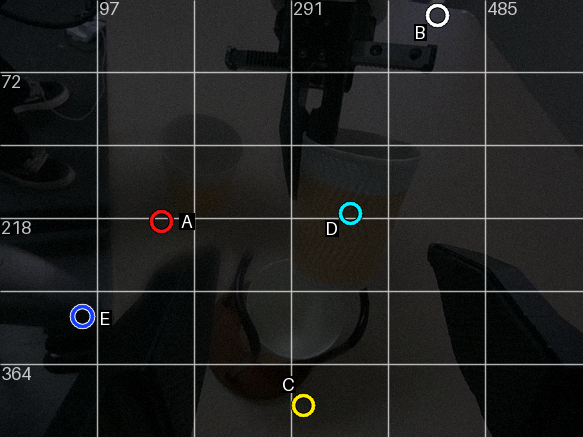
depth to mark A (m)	0.358
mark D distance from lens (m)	0.197
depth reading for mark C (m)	0.309
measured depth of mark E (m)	0.563
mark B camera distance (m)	0.787
